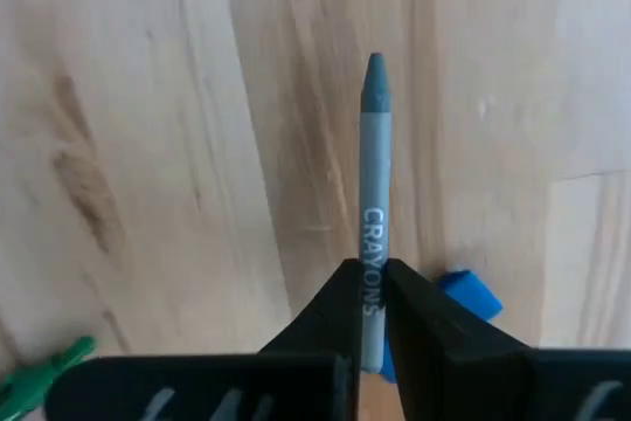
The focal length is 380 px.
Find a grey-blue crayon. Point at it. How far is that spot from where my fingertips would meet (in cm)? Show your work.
Where the fingertips would meet: pixel (377, 275), depth ~ 10.9 cm
Grey-blue crayon: pixel (375, 128), depth ~ 8.8 cm
Ahead = object depth - fingertip depth = 8.8 - 10.9 = -2.1 cm
Right of the fingertips ~ -0.2 cm
Down from the fingertips ~ -3.8 cm
Distance = sqrt(ahead**2 + right**2 + down**2) = sqrt((-2.1)**2 + (-0.2)**2 + (-3.8)**2) = 4.3 cm
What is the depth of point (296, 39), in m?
0.098
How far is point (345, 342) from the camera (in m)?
0.062
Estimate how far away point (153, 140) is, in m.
0.103
